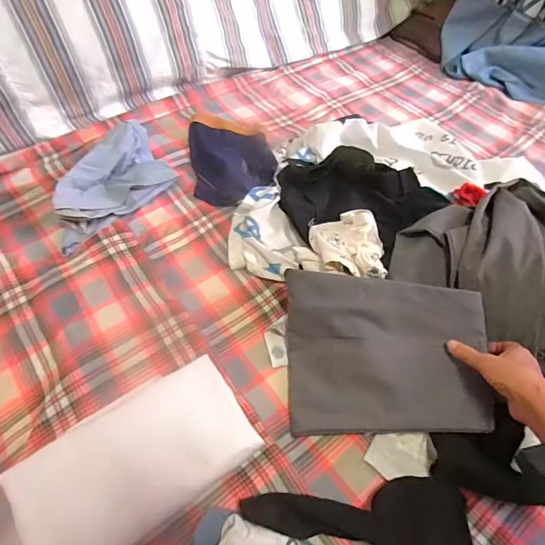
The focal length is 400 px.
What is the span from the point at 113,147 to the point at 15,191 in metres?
0.201

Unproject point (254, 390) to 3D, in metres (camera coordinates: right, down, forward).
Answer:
(-0.025, 0.164, 0.557)

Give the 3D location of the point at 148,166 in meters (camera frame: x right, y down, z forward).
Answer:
(-0.231, -0.197, 0.743)

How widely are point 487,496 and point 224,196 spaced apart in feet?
2.011

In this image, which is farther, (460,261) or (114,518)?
(460,261)

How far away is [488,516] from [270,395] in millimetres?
298

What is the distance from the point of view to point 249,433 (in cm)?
50.5

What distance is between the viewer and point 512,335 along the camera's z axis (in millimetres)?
530

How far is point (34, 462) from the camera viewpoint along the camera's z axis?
451 millimetres

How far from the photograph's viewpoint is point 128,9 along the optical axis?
2.584ft

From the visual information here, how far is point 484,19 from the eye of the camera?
1.126 metres

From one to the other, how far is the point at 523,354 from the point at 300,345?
0.899 feet

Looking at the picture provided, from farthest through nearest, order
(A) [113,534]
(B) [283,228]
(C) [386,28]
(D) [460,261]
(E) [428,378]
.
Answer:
(C) [386,28] > (B) [283,228] > (D) [460,261] > (E) [428,378] > (A) [113,534]

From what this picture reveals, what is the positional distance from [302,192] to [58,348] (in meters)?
0.476

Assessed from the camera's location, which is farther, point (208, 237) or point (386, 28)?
point (386, 28)

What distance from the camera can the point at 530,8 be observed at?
3.558 feet

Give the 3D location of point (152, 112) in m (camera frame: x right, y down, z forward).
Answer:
(-0.272, -0.363, 0.906)

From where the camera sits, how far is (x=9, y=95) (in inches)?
29.38

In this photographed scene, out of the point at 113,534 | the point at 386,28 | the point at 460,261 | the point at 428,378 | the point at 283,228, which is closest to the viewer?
the point at 113,534

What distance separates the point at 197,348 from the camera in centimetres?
58.2

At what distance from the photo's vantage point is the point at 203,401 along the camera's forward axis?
51.5cm

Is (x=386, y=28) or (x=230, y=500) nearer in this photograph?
(x=230, y=500)

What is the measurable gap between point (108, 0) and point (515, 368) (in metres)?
0.915
